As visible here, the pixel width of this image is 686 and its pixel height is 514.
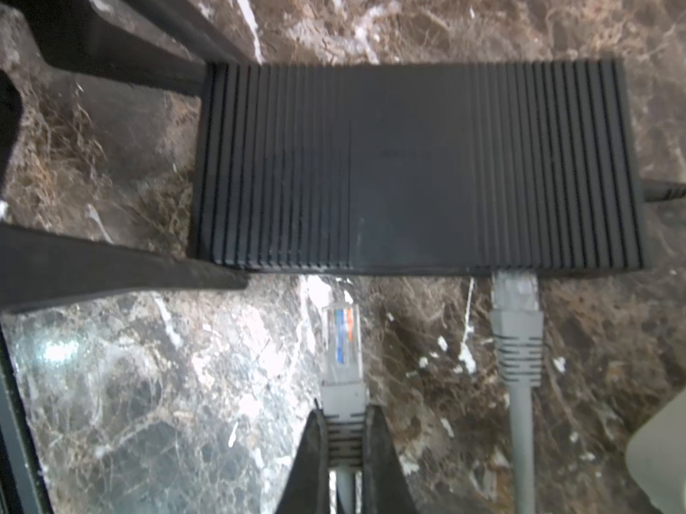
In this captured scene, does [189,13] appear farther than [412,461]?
No

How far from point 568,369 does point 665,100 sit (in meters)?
0.108

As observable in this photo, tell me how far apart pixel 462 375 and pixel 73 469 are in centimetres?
17.8

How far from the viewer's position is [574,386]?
0.112 metres

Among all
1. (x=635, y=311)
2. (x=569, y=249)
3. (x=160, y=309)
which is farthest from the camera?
(x=160, y=309)

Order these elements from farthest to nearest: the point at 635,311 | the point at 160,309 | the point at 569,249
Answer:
the point at 160,309, the point at 635,311, the point at 569,249

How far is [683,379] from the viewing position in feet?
0.352

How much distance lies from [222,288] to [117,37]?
0.319 feet

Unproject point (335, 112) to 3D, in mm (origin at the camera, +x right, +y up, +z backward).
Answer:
(-2, 45, -99)

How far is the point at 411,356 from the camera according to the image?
0.399ft

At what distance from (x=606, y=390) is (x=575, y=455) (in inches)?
1.00

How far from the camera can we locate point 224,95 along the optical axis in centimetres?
10.2

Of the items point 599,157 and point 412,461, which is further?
point 412,461

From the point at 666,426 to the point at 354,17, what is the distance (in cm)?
19.5

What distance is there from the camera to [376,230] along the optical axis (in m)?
0.092

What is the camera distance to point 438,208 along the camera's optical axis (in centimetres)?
9.1

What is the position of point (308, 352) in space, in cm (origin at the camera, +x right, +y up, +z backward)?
(-1.4, -3.8, -12.8)

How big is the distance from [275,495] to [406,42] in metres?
0.192

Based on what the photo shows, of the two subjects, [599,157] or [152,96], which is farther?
[152,96]

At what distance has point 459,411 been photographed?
0.384 ft

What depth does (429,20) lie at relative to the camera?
13.5 cm

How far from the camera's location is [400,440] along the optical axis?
0.390ft

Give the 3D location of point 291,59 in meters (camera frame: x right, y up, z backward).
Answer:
(-0.024, 0.089, -0.143)
